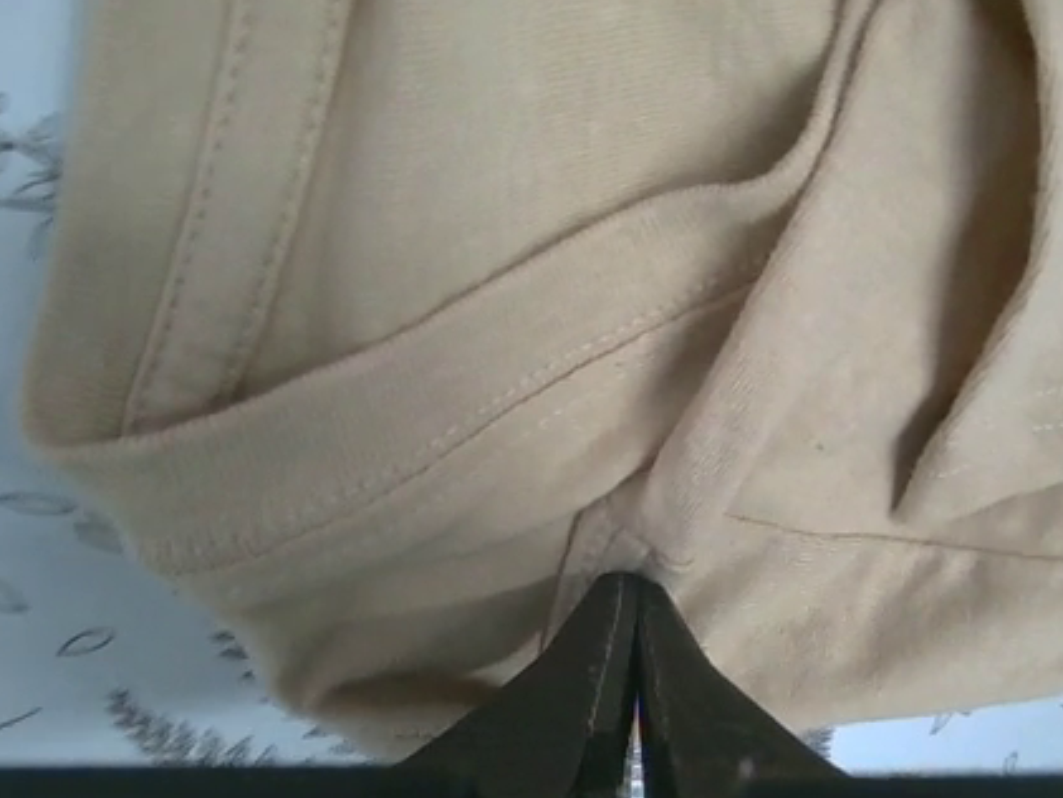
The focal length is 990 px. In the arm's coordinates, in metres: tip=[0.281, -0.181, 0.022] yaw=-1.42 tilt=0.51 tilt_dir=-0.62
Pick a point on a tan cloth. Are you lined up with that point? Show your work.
Tan cloth: at (609, 200)
Going straight down, the gripper lands at: (630, 603)
Offset right in the image ~ -0.002 m
Offset up in the image ~ 0.060 m
Image right, in the arm's axes = (cos(yaw), sin(yaw)) = (cos(-1.42), sin(-1.42)) = (0.150, -0.989)
Image up, in the arm's axes = (-sin(yaw), cos(yaw)) = (0.989, 0.150)
Move = offset right * image right + offset up * image up = -0.002 * (0.150, -0.989) + 0.060 * (0.989, 0.150) = (0.059, 0.011) m
New position = tip + move = (0.281, -0.181) + (0.059, 0.011) = (0.340, -0.170) m
Distance to move = sqrt(0.059**2 + 0.011**2) = 0.060 m
Lined up (within 0.02 m)? 0.060 >= 0.02, so no
